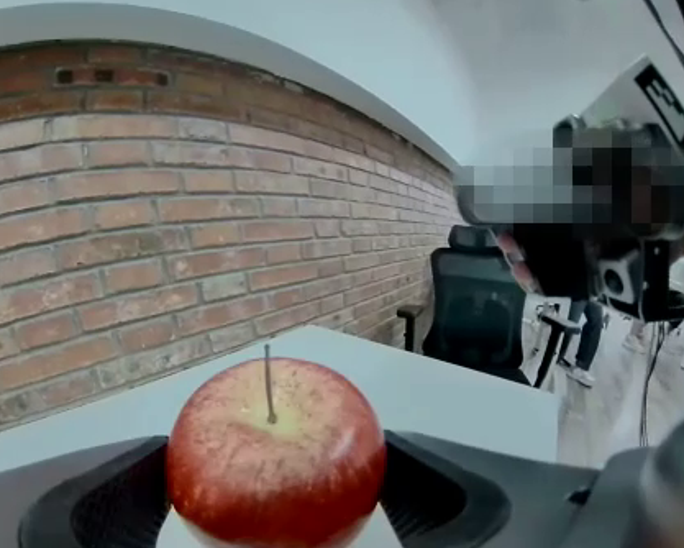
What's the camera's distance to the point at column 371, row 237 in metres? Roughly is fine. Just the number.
0.93

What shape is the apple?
The apple is roughly round.

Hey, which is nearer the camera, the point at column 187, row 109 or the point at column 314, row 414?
point at column 314, row 414

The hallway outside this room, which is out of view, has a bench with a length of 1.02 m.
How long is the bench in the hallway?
The bench in the hallway is 1.02 m long.

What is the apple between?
The gripper's dark fingers.

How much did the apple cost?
Can't tell from the photo.

